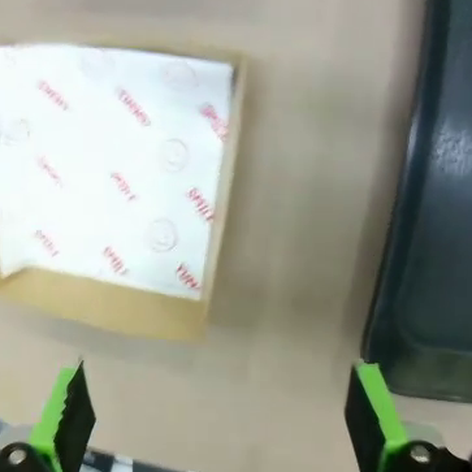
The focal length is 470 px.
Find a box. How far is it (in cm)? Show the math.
Location: (113, 141)
Edge pixels: (99, 325), (117, 44)
Span in pixels = √((117 − 99)² + (325 − 44)²) = 282 px
True span ≈ 15.0 cm
Distance = focal length × true span / span in pixels = 470 × 15.0 / 282 = 25.0 cm
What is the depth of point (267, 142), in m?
0.24
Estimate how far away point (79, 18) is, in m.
0.24
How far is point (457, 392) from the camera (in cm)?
22.3
